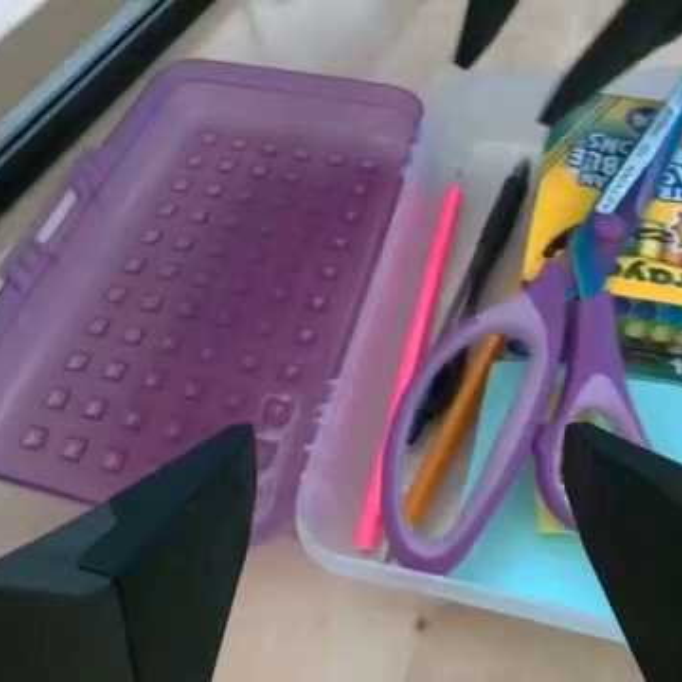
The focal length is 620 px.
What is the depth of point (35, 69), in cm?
13.3
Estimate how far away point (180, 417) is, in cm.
23.1
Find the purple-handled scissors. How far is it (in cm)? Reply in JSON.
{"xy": [556, 319], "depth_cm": 17.8}
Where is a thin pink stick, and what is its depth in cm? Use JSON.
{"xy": [451, 215], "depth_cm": 26.0}
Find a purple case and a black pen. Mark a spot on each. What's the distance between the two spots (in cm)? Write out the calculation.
Purple case: pixel (160, 332), depth ≈ 25.6 cm
Black pen: pixel (510, 199), depth ≈ 25.2 cm
Gap across the image ≈ 15.5 cm
Depth gap = 25.6 − 25.2 = 0.4 cm
Total distance = √(gap across the image² + depth gap²) = √(15.5² + 0.4²) = 15.5 cm
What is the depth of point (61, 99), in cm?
36.8
